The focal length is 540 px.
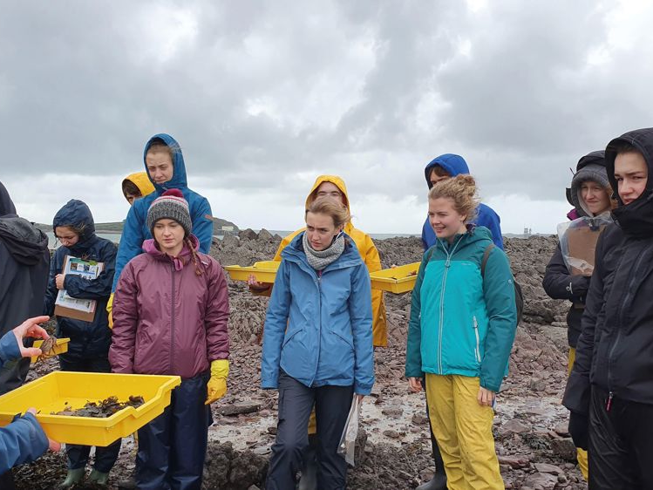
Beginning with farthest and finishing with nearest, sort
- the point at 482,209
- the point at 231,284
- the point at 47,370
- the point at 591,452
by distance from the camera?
the point at 231,284 → the point at 47,370 → the point at 482,209 → the point at 591,452

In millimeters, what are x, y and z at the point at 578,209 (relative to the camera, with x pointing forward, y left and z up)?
(3872, -1803, 253)

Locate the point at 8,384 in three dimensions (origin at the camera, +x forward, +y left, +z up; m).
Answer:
(3.25, 1.92, -0.84)

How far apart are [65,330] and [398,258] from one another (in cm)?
1334

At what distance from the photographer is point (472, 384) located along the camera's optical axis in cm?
325

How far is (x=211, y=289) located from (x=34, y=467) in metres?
2.41

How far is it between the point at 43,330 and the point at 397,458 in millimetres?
3090

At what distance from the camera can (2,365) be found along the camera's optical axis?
2.43m

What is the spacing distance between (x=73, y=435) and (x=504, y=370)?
2.34 metres

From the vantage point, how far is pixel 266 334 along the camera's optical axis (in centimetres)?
355

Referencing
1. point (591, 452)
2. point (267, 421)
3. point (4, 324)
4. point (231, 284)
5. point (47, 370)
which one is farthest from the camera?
point (231, 284)

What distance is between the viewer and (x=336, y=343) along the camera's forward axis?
3367mm

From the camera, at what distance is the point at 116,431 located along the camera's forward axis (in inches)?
85.7

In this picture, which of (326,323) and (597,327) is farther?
(326,323)

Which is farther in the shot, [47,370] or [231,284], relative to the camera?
[231,284]

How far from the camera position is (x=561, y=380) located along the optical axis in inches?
299

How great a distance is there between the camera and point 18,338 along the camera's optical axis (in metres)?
2.44

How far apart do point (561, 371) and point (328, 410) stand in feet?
20.0

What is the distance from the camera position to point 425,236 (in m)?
4.48

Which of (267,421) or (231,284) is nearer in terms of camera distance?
(267,421)

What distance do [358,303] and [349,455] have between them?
3.27ft

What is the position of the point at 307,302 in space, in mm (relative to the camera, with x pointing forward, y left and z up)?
(3453, 123, -365)

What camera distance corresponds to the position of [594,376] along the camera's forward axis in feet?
8.59
